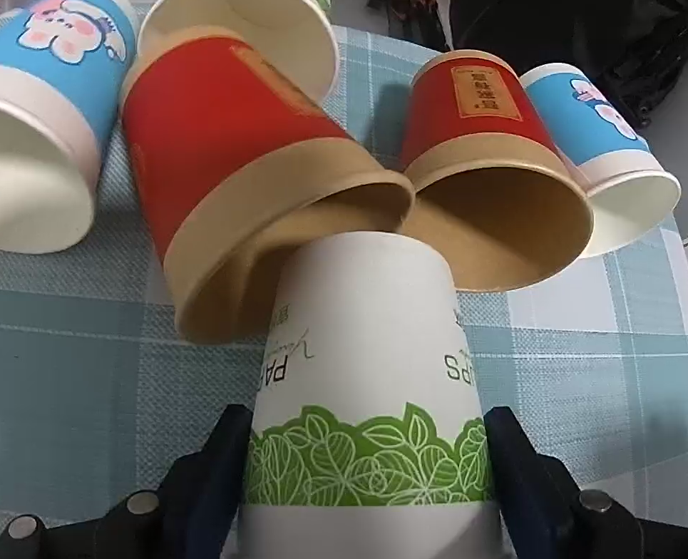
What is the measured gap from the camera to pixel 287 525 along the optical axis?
74mm

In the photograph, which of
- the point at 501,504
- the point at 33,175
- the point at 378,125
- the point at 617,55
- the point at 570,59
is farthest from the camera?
the point at 570,59

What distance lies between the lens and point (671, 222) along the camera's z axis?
9.78 inches

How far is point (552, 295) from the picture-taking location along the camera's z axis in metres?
0.186

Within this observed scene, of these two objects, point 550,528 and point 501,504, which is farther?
point 501,504

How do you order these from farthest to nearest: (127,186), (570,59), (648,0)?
1. (570,59)
2. (648,0)
3. (127,186)

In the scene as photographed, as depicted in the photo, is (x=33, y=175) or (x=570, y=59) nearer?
(x=33, y=175)

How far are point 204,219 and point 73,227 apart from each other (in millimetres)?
67

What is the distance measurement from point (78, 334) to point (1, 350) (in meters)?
0.029

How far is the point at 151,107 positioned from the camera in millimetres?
111

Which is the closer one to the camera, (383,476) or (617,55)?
(383,476)

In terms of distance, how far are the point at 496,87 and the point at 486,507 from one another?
0.137 meters

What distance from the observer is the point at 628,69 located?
0.984 ft

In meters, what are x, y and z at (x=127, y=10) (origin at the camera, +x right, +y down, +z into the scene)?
(-0.075, -0.094, 0.118)

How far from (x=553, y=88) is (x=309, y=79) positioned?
11.9 centimetres

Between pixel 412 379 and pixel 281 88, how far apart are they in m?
0.081

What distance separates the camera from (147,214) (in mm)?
110

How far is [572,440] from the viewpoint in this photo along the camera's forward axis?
0.532 feet

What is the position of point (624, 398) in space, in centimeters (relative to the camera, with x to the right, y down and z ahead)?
(13.8, 5.7, 17.9)

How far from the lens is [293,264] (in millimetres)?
112

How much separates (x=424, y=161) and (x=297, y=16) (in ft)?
0.205

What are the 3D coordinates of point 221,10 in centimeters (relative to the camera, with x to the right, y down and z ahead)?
(-4.0, -8.7, 11.8)

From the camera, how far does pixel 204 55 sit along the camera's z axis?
0.112 m
